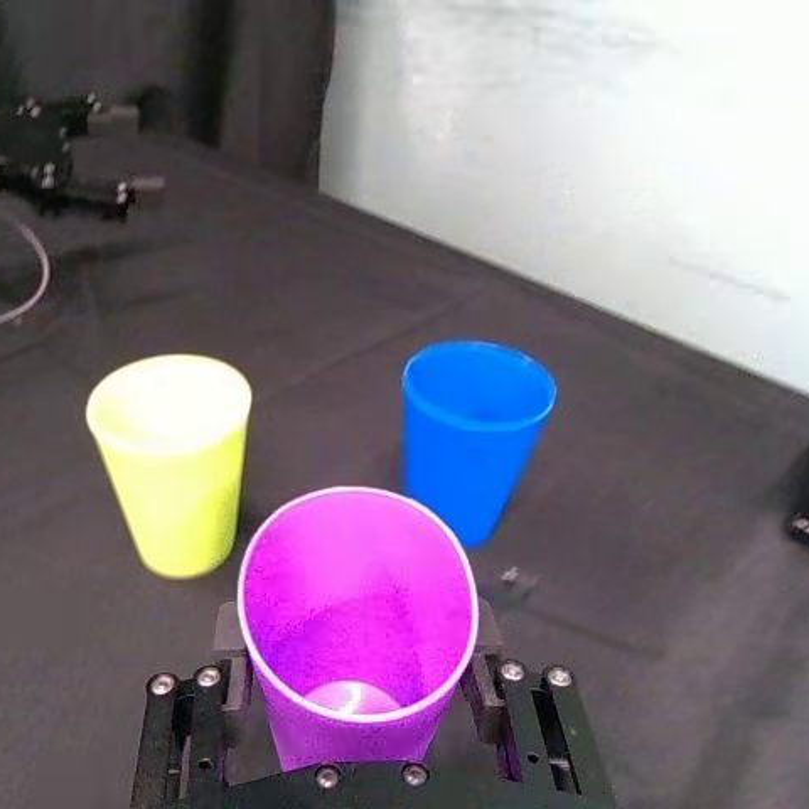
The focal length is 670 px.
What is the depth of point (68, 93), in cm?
81.5
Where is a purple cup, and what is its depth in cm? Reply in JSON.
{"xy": [356, 582], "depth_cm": 18.6}
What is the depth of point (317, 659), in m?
0.204
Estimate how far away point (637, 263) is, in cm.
73.9
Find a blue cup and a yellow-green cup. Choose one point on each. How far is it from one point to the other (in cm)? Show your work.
Blue cup: at (479, 400), depth ~ 32.1 cm
Yellow-green cup: at (167, 417), depth ~ 29.4 cm
Offset in the image plane ~ 14.5 cm
Depth offset = 32.1 - 29.4 = 2.7 cm
Straight-line distance = sqrt(offset in the image plane**2 + depth offset**2) = sqrt(14.5**2 + 2.7**2) = 14.7 cm
